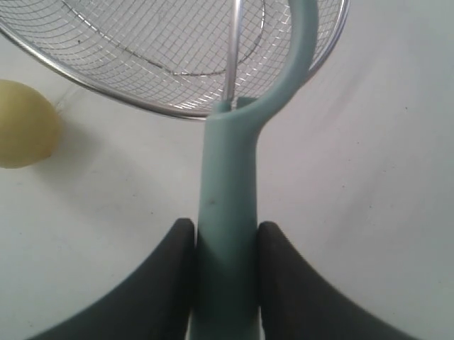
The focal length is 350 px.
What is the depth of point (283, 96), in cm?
11.6
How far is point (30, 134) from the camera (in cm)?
22.2
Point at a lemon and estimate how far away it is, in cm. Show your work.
Pixel: (30, 127)
Endpoints: (30, 88), (30, 163)
Size in pixels = 163 - 88 = 75 px
Real size ≈ 5.1 cm
Depth = focal length · real size / size in pixels = 350 · 5.1 / 75 = 23.8 cm
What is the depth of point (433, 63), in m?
0.291
